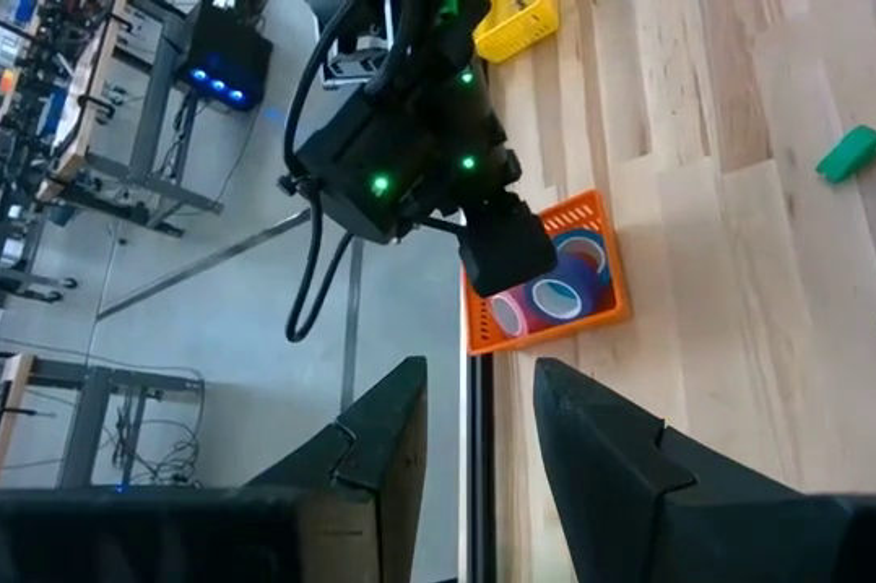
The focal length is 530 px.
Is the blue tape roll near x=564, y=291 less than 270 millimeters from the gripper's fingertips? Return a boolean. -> False
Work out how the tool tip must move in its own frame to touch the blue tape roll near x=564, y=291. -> Right by 89 millimeters; down by 90 millimeters; forward by 318 millimeters
